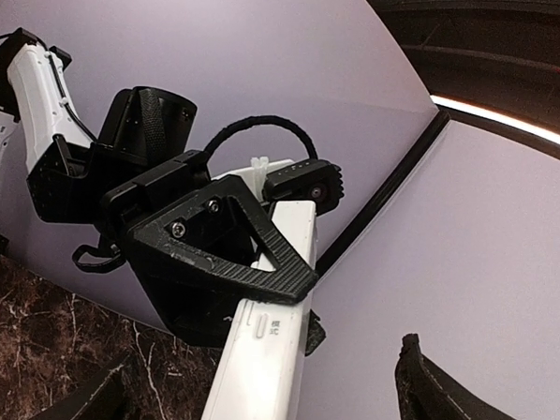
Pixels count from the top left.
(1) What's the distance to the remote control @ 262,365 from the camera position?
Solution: 0.092m
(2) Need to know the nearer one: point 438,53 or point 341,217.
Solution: Point 341,217
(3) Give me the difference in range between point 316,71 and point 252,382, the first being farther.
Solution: 0.567m
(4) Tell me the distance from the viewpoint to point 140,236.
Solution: 0.128m
